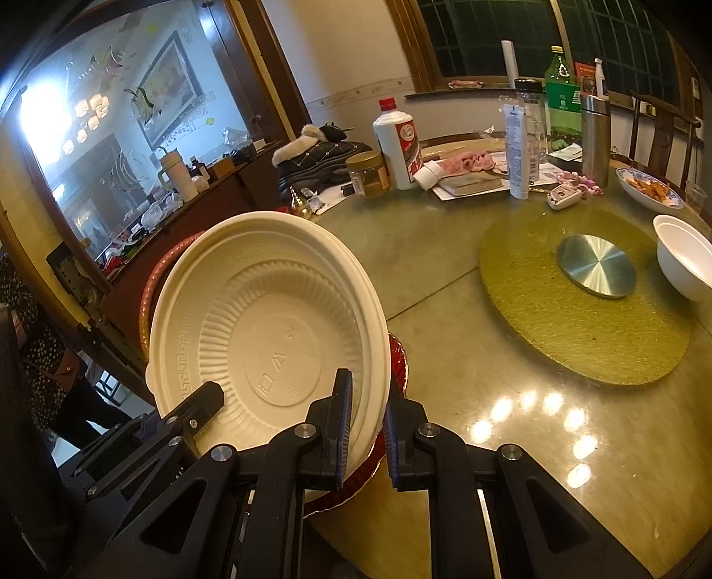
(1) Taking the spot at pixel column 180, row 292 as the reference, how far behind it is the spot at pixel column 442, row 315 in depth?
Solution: Roughly 6.4 inches.
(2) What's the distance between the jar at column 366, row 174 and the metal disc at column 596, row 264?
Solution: Roughly 16.0 inches.
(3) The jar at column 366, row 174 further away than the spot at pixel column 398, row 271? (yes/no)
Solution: Yes.
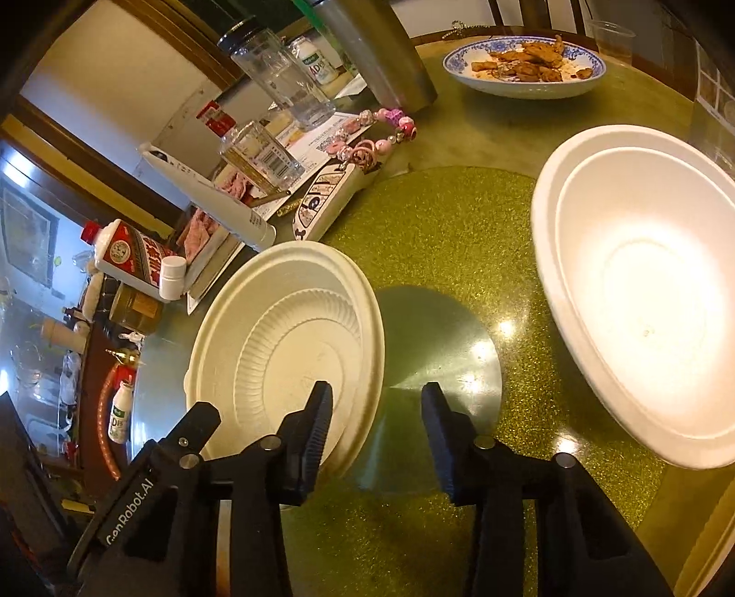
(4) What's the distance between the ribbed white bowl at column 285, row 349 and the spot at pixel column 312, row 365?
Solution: Roughly 1.0 inches.
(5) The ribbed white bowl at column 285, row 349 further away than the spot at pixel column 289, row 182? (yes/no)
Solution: No.
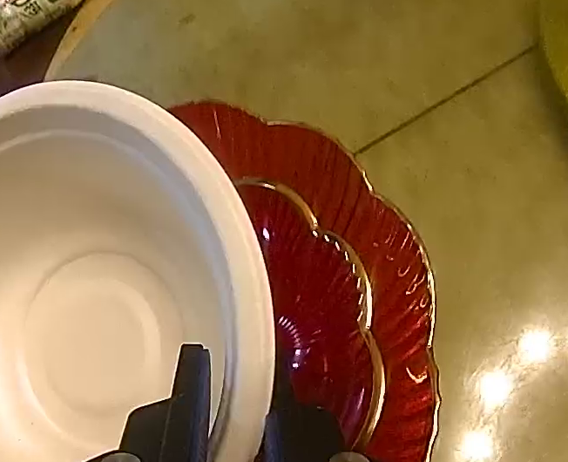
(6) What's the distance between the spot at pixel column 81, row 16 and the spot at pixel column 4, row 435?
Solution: Roughly 16.3 inches.
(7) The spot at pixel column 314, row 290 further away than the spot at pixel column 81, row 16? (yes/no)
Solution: No.
